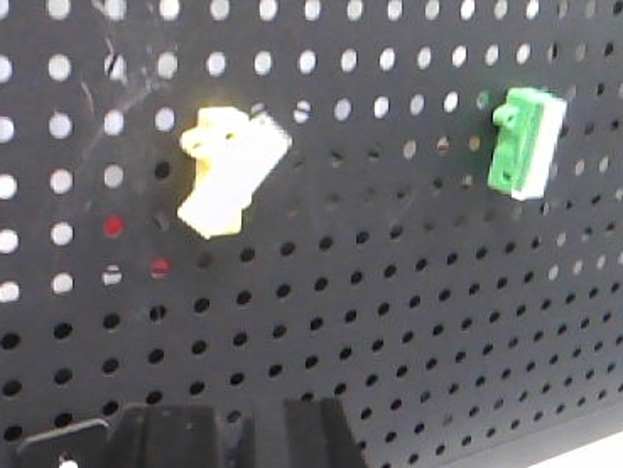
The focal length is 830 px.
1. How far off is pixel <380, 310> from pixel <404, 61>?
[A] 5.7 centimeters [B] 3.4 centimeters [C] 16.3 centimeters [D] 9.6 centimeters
[D]
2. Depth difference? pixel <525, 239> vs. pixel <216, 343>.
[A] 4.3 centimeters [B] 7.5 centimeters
[B]
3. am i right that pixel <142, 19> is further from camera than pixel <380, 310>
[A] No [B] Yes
[A]
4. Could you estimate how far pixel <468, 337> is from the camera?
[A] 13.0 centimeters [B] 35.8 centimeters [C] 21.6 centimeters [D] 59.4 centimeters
[B]
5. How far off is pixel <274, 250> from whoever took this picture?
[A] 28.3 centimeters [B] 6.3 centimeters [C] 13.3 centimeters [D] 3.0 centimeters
[A]
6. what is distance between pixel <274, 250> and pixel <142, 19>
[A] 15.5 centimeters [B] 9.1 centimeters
[B]
